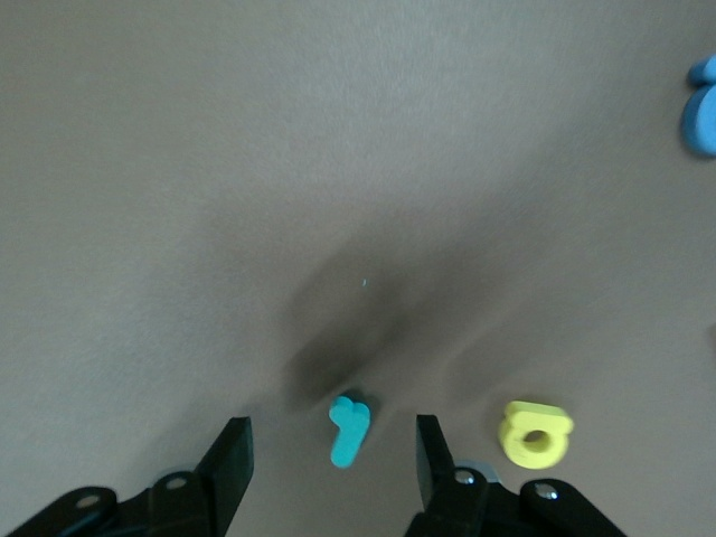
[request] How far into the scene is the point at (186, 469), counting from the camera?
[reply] Roughly 18.0 centimeters
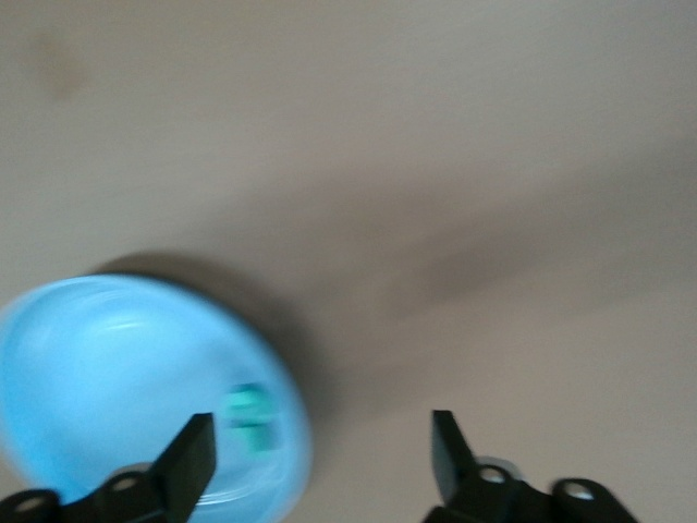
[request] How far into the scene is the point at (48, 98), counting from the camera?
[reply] Roughly 21.6 centimeters
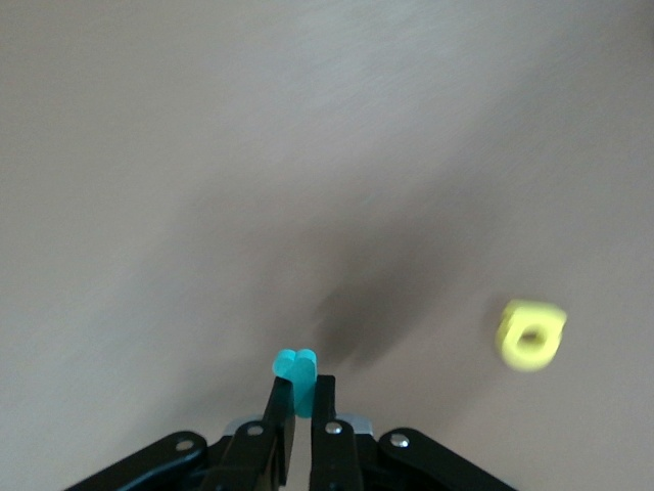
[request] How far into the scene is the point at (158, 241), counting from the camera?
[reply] Roughly 16.6 centimeters
